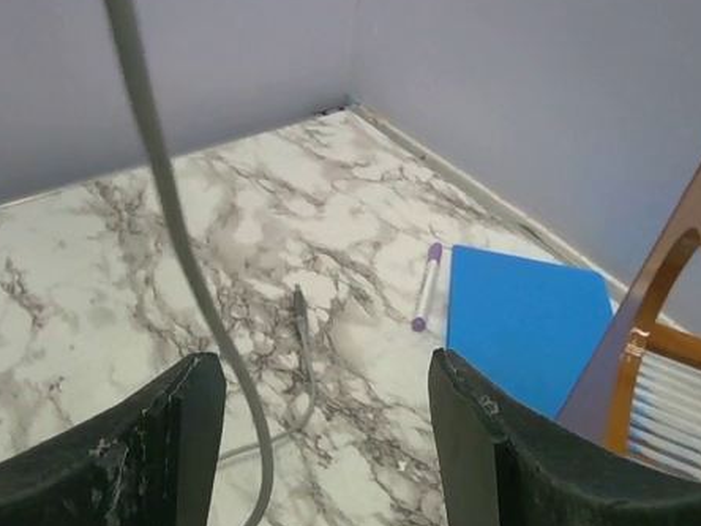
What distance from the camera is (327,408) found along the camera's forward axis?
49.4cm

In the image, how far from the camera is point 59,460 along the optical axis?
0.082 metres

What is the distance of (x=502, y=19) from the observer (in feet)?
2.182

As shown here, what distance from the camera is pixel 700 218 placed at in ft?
0.909

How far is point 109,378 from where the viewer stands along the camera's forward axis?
49.4cm

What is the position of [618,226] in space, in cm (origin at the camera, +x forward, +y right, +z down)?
(63.6, 27.4, -3.7)

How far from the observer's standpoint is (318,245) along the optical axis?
25.37 inches

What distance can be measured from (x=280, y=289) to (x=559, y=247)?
318 millimetres

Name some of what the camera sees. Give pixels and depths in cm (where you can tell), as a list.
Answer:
- purple pen [428, 286]: 60.7 cm
- cable [174, 218]

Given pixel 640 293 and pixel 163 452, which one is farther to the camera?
pixel 640 293

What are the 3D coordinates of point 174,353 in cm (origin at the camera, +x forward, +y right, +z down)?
(52.0, -14.9, 7.6)

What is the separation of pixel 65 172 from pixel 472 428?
0.726 metres

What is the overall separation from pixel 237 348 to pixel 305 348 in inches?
2.30

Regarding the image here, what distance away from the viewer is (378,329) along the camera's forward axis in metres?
0.565

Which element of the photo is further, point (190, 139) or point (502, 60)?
point (190, 139)

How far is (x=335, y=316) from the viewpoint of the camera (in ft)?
1.876

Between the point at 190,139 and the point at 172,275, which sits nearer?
the point at 172,275

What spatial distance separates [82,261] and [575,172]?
20.01 inches
